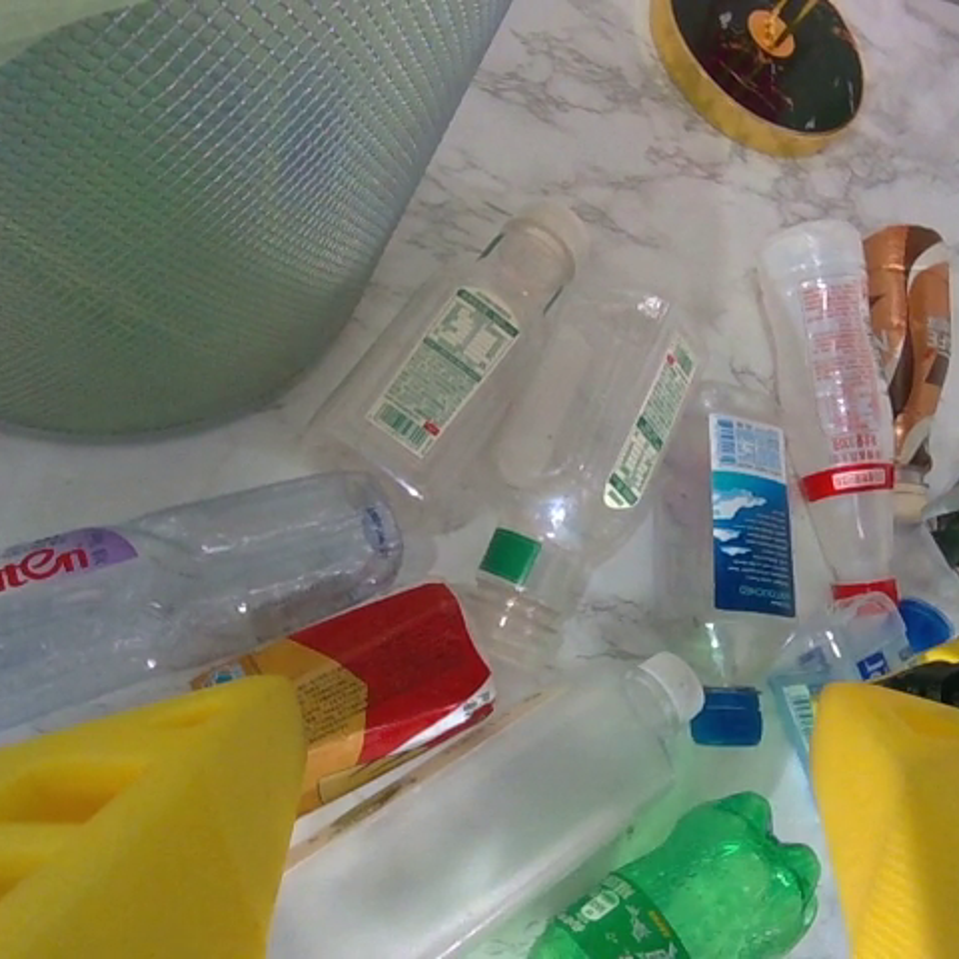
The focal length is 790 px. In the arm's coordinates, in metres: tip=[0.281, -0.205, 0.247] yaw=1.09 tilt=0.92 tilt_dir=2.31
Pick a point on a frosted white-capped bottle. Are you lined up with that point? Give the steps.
Frosted white-capped bottle: pixel (516, 802)
Where the gripper would land if lowered vertically: (330, 728)
Offset right in the image ≈ 0.070 m
Offset up in the image ≈ -0.024 m
Image right, in the arm's axes = (cos(yaw), sin(yaw)) = (cos(1.09), sin(1.09)) = (0.462, 0.887)
Image up, in the arm's axes = (-sin(yaw), cos(yaw)) = (-0.887, 0.462)
Move = offset right × image right + offset up × image up = 0.070 × (0.462, 0.887) + (-0.024) × (-0.887, 0.462) = (0.054, 0.051) m
Target = tip + move = (0.281, -0.205) + (0.054, 0.051) = (0.335, -0.154) m
Distance to move = √(0.054² + 0.051²) = 0.074 m
Lined up (within 0.02 m)? 0.074 ≥ 0.02, so no
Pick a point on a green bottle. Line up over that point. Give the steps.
Green bottle: pixel (694, 902)
Where the gripper would land if lowered vertically: (330, 728)
Offset right in the image ≈ 0.138 m
Offset up in the image ≈ -0.059 m
Image right, in the arm's axes = (cos(yaw), sin(yaw)) = (cos(1.09), sin(1.09)) = (0.462, 0.887)
Image up, in the arm's axes = (-sin(yaw), cos(yaw)) = (-0.887, 0.462)
Move = offset right × image right + offset up × image up = 0.138 × (0.462, 0.887) + (-0.059) × (-0.887, 0.462) = (0.116, 0.095) m
Target = tip + move = (0.281, -0.205) + (0.116, 0.095) = (0.397, -0.110) m
Distance to move = √(0.116² + 0.095²) = 0.150 m
Lined up before moving (within 0.02 m)? 0.150 ≥ 0.02, so no
